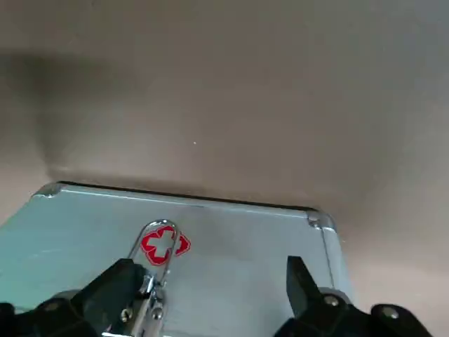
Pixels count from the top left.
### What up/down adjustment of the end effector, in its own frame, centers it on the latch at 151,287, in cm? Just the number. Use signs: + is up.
-0.9

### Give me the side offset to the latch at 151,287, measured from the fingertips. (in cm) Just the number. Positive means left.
3.1

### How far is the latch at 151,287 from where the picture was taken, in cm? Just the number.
14.4

